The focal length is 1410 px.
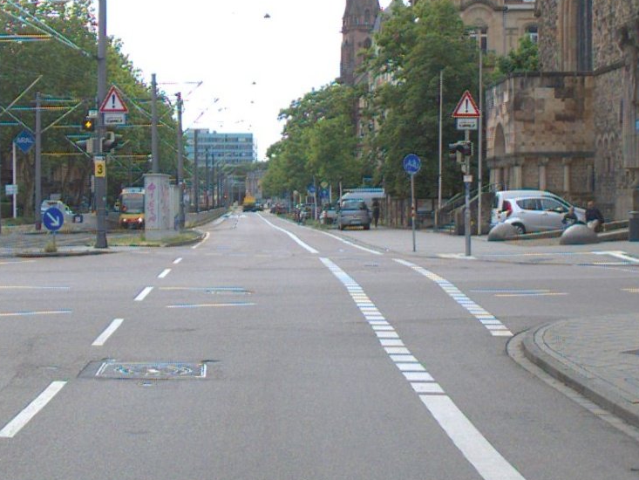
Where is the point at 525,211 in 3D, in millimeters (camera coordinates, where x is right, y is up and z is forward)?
(7984, 1062, 55088)

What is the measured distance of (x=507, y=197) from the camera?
55305 mm

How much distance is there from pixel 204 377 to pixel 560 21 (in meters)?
59.5

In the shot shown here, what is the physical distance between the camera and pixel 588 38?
66731 millimetres

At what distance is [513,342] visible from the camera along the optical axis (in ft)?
52.6

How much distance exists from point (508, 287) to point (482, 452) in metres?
15.2

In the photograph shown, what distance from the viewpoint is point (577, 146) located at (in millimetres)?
63118

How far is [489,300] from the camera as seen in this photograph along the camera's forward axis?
21838 mm

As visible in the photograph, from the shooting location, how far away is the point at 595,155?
207 ft

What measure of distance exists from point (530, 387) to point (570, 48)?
193 ft

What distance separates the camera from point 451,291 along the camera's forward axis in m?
23.8

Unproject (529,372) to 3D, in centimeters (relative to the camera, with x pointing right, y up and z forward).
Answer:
(200, -120, 1353)

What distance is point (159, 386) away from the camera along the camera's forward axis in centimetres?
1226

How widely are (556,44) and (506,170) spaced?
6953 millimetres

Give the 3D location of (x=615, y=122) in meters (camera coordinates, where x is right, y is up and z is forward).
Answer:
(12.44, 4.73, 59.58)

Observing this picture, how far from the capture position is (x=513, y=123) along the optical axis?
6297 cm
